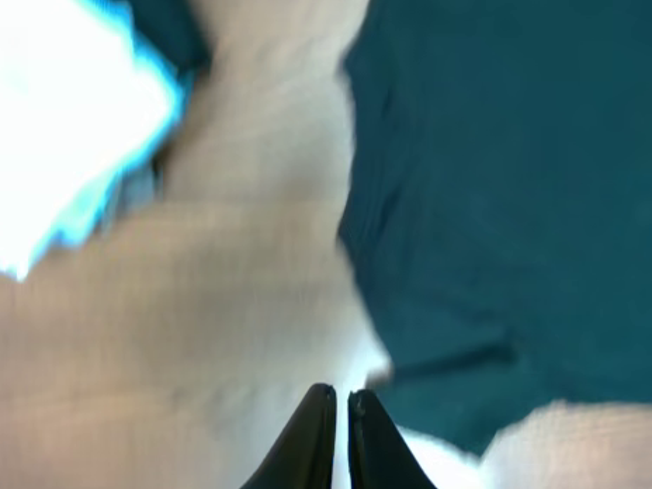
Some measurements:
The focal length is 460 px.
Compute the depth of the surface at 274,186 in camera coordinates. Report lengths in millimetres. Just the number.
373

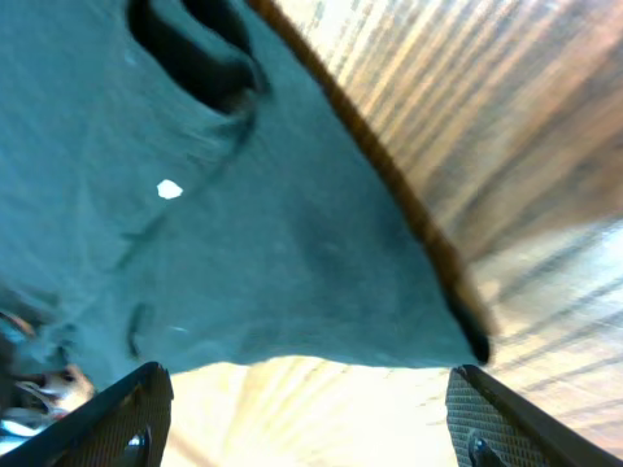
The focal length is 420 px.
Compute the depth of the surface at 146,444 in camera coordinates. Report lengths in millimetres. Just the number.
82

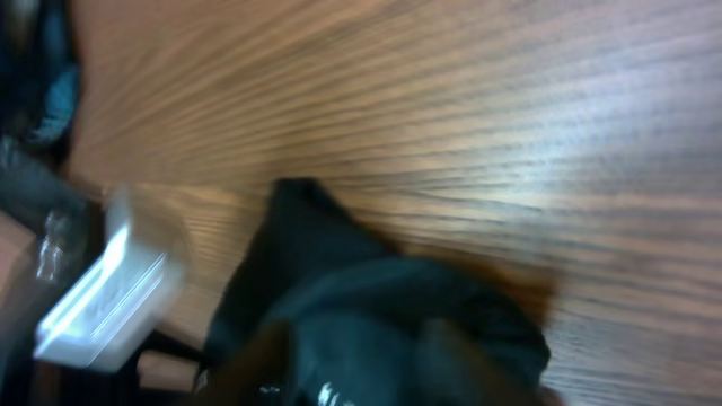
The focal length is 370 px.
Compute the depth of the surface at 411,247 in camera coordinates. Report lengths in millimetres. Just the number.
195

